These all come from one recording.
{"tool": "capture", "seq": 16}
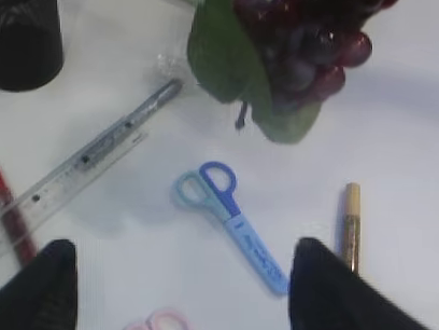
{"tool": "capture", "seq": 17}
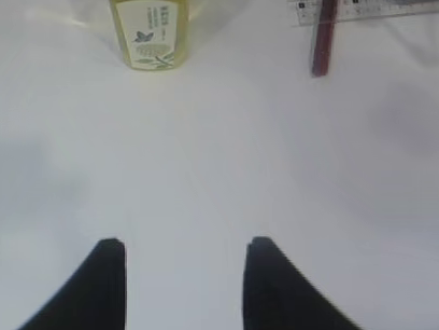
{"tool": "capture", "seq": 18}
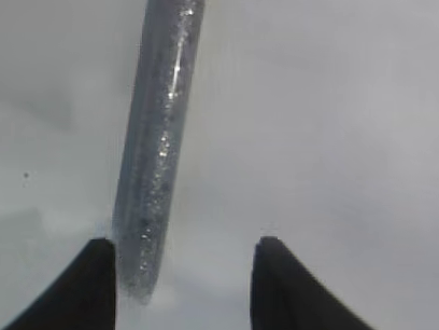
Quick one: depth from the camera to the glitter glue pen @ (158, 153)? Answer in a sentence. The z-distance from the camera to the glitter glue pen @ (158, 153) is 16.8 cm.
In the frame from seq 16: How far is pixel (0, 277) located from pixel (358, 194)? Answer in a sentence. The vector from pixel (0, 277) to pixel (358, 194) has a length of 28.8 cm.
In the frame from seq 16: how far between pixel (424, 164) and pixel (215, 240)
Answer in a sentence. The vector from pixel (424, 164) to pixel (215, 240) has a length of 20.9 cm.
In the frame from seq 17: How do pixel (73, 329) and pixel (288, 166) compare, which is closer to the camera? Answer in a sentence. For pixel (73, 329) versus pixel (288, 166), closer to the camera is pixel (73, 329).
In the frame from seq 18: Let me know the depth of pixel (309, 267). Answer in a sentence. As far as I can tell, pixel (309, 267) is 18.2 cm from the camera.
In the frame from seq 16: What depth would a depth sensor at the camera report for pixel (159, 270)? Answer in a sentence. In camera coordinates, pixel (159, 270) has a depth of 39.8 cm.
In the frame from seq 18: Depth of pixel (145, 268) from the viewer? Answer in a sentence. Relative to the camera, pixel (145, 268) sits at a depth of 17.4 cm.
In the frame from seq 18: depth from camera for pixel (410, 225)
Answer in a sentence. The picture puts pixel (410, 225) at a depth of 18.4 cm.
